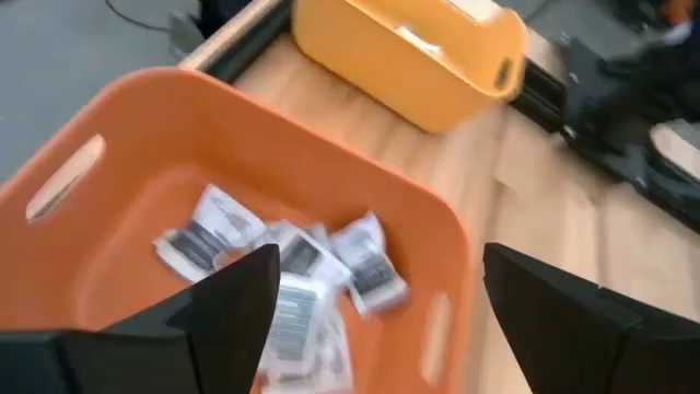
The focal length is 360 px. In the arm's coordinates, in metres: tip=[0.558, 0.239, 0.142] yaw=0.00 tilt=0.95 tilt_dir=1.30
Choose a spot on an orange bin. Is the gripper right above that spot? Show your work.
Orange bin: at (171, 135)
Where the gripper would land: (301, 333)
Error right in the image ≈ -0.090 m
Error up in the image ≈ 0.097 m
Image right, in the arm's axes = (cos(yaw), sin(yaw)) = (cos(0.00), sin(0.00)) = (1.000, 0.000)
Image up, in the arm's axes = (-sin(yaw), cos(yaw)) = (0.000, 1.000)
Move = error right × image right + error up × image up = -0.090 × (1.000, 0.000) + 0.097 × (0.000, 1.000) = (-0.090, 0.097) m
Goal = tip + move = (0.558, 0.239) + (-0.090, 0.097) = (0.468, 0.336) m
Length of the move = √((-0.090)² + 0.097²) = 0.132 m
Lined up (within 0.02 m)? 0.132 ≥ 0.02, so no
